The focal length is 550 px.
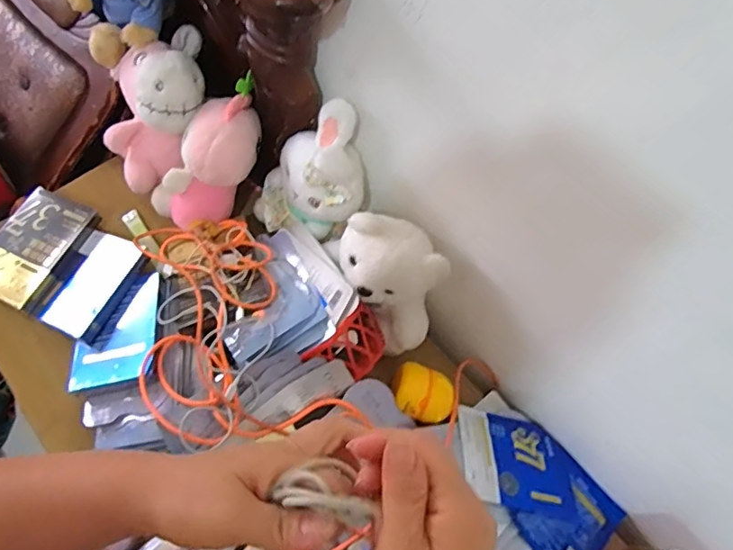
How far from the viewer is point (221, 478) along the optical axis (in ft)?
1.00

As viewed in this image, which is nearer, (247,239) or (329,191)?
(329,191)

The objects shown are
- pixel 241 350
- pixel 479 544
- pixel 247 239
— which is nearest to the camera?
pixel 479 544

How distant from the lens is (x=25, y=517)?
0.972 feet

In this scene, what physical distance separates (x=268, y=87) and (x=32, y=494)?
0.53m

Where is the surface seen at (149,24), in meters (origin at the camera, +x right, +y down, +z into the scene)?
(-0.305, -0.354, 0.706)

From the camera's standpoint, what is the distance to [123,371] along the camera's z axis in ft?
2.24

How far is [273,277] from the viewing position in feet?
2.39

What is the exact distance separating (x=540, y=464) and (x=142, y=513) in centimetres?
58.9

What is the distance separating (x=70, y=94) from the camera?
31.69 inches

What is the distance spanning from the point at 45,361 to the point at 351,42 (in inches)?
28.24

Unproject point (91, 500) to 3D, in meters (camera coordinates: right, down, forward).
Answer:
(-0.153, 0.124, 0.299)

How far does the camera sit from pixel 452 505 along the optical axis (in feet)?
0.96

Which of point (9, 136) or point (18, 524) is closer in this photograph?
point (18, 524)

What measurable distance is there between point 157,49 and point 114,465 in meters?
0.60

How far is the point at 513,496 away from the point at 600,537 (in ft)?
0.41

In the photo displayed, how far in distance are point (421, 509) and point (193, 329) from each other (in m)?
0.47

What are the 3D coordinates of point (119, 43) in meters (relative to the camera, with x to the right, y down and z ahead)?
(-0.353, -0.331, 0.711)

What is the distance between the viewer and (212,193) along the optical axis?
0.78 m

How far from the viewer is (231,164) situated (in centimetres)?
72.3

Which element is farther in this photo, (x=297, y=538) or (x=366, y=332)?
(x=366, y=332)

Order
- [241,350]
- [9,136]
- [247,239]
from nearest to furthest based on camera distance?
[241,350] → [247,239] → [9,136]

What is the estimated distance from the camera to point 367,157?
73.5 cm
